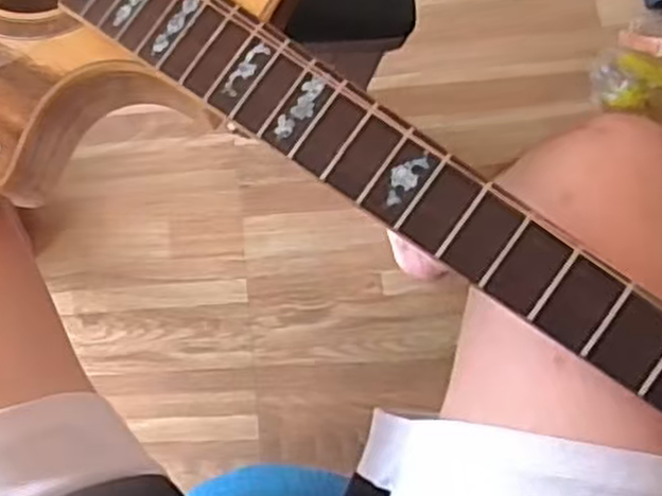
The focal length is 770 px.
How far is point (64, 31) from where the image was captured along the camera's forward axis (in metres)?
0.40

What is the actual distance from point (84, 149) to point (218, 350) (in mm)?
301

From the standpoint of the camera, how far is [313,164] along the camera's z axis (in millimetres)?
407

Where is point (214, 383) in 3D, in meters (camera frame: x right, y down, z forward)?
(-0.148, 0.166, 0.964)

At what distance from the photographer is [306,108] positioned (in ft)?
1.33

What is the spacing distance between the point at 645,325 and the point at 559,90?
627mm

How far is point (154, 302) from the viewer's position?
0.95 meters

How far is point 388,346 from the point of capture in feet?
3.20

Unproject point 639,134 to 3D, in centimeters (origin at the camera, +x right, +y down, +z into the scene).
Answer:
(16.8, -6.7, 47.9)

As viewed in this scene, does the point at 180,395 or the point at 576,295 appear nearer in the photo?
the point at 576,295

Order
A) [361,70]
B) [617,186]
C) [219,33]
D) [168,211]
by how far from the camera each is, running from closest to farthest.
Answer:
[219,33]
[617,186]
[361,70]
[168,211]

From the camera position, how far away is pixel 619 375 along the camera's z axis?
0.42 meters

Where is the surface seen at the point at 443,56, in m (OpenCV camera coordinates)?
(0.141, -0.253, 1.039)

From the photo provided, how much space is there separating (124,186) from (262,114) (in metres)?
0.57

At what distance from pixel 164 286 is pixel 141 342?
76 mm

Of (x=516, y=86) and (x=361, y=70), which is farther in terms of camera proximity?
(x=516, y=86)

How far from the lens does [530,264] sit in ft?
1.37

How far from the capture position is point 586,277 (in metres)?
0.42

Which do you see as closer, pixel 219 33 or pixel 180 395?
pixel 219 33

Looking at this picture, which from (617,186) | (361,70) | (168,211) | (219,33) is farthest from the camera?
(168,211)

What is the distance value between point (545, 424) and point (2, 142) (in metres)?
0.33

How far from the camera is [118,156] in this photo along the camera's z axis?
92.5 cm

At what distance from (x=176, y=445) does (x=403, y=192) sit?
2.120ft
